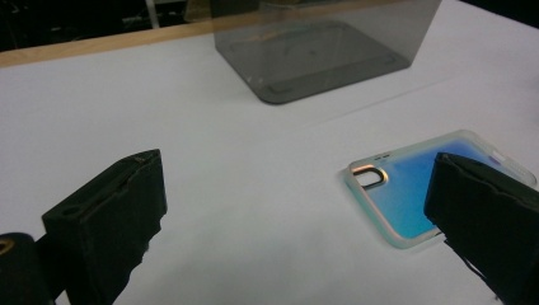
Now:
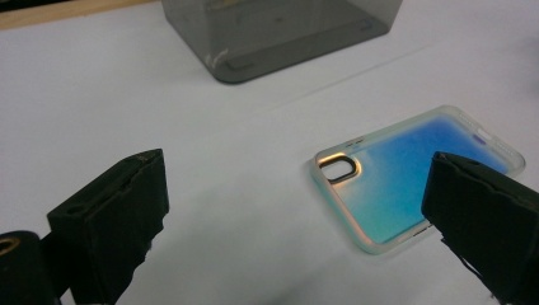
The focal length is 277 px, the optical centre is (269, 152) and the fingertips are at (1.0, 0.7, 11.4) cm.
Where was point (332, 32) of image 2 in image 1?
[360, 64]
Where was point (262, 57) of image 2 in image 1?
[300, 83]
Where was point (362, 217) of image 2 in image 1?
[391, 217]
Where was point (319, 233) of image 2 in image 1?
[353, 228]
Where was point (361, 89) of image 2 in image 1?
[387, 113]
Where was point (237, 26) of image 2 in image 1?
[279, 55]
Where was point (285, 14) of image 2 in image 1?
[318, 48]
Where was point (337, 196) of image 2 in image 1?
[369, 199]
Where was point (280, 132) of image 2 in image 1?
[317, 146]
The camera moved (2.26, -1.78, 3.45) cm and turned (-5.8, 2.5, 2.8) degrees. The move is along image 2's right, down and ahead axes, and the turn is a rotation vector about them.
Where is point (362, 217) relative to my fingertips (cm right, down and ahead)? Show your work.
Same point in image 1: (391, 217)
Lens distortion: small
With the camera's turn undone = (391, 217) rotated by (5.8, -2.5, -2.8) degrees = (377, 182)
Disparity in y = 182 − 217 = -35 px
Pixels from centre = 182 − 152 = 30 px
Depth = (focal length × move down − pixels from centre × move ahead) ÷ disparity = (277 × (-1.78) − 30 × 3.45) ÷ (-35) = (-493.06 − 103.5) ÷ (-35) = -596.56 ÷ (-35) = 17.0 cm
Right of the camera = (x − centre x) × depth ÷ focal length = (362 − 269) × 17.0 ÷ 277 = 5.7 cm
Down from the camera = (y − centre y) × depth ÷ focal length = (217 − 152) × 17.0 ÷ 277 = 4.0 cm
Offset = (right, down, depth) − fingertips = (5.7, 4.0, 17.0) − (1.0, 0.7, 11.4) = (4.7, 3.3, 5.6) cm
Would the fingertips close on that exact spot? no
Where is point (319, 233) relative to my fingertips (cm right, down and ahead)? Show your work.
Same point in image 1: (353, 228)
Lens distortion: small
With the camera's turn undone = (353, 228) rotated by (5.8, -2.5, -2.8) degrees = (341, 194)
Disparity in y = 194 − 233 = -39 px
Pixels from centre = 194 − 152 = 42 px
Depth = (focal length × move down − pixels from centre × move ahead) ÷ disparity = (277 × (-1.78) − 42 × 3.45) ÷ (-39) = (-493.06 − 144.9) ÷ (-39) = -637.96 ÷ (-39) = 16.4 cm
Right of the camera = (x − centre x) × depth ÷ focal length = (319 − 269) × 16.4 ÷ 277 = 3.0 cm
Down from the camera = (y − centre y) × depth ÷ focal length = (233 − 152) × 16.4 ÷ 277 = 4.8 cm
Offset = (right, down, depth) − fingertips = (3.0, 4.8, 16.4) − (1.0, 0.7, 11.4) = (2.0, 4.1, 5.0) cm
Would the fingertips close on that exact spot? no
